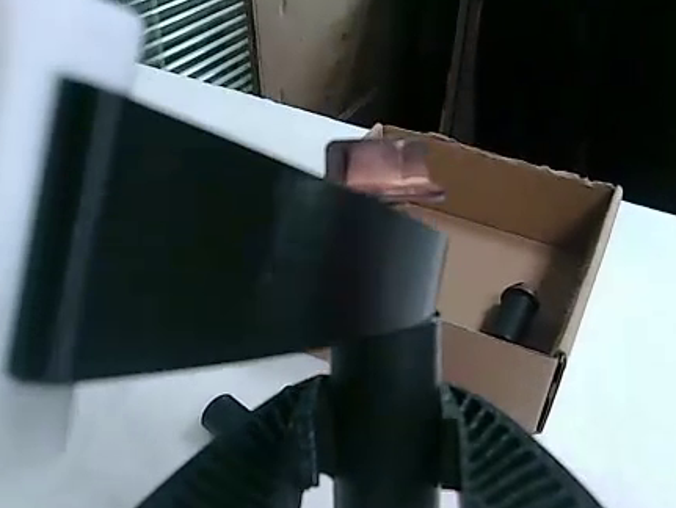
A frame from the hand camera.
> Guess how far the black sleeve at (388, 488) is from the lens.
about 12.8 cm
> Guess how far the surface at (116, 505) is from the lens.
about 29.2 cm
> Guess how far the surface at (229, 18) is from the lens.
about 114.9 cm
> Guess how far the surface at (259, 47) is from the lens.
about 121.1 cm
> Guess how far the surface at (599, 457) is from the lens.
about 31.1 cm
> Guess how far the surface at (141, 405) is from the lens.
about 33.6 cm
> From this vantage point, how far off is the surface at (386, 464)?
about 12.6 cm
